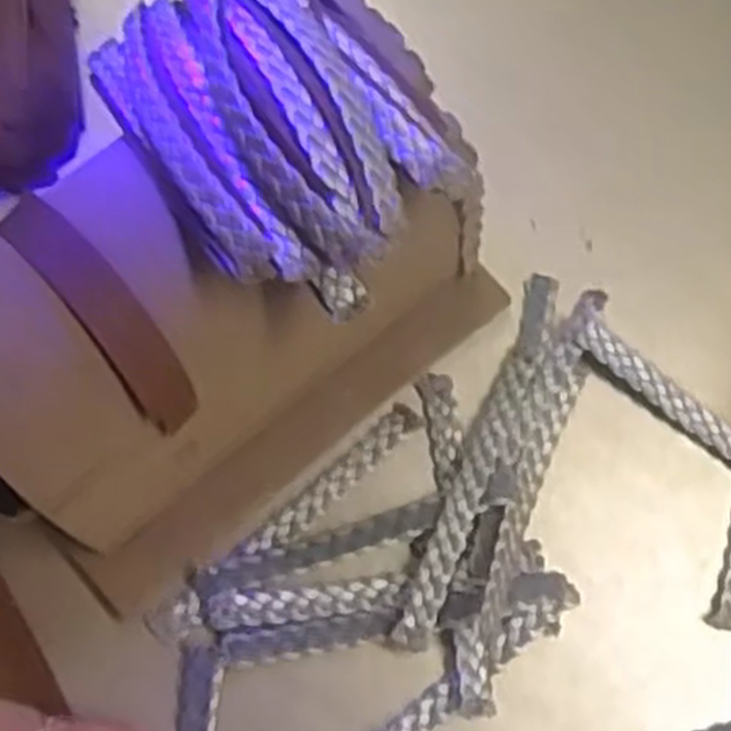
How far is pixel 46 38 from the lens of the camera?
0.465m

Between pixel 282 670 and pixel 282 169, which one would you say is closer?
pixel 282 169

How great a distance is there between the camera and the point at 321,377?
0.440m

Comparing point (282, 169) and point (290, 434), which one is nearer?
point (282, 169)

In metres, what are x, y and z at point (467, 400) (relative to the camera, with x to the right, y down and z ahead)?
(0.043, 0.015, 0.459)

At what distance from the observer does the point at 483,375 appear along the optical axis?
463mm

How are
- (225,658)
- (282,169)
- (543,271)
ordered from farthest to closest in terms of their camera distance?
(543,271), (225,658), (282,169)

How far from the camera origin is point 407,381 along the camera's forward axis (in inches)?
17.94

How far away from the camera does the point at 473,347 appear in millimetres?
461

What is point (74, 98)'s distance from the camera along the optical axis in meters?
0.471

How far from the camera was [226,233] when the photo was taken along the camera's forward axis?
13.38 inches

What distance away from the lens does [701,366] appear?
47.1 centimetres

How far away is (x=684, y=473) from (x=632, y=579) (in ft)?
0.166

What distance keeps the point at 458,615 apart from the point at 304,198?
0.619 feet

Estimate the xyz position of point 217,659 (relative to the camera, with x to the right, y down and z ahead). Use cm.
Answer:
(-5.8, 11.5, 42.4)

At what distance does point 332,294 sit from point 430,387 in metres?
0.118

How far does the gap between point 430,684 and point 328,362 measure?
5.31 inches

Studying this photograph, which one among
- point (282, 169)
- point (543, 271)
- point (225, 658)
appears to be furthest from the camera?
point (543, 271)

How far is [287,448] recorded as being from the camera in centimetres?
44.1

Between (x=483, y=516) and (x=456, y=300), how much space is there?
91 millimetres

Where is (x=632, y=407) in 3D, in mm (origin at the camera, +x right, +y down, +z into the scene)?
(114, 18, 463)

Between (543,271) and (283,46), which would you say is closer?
(283,46)

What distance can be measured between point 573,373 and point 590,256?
55 mm
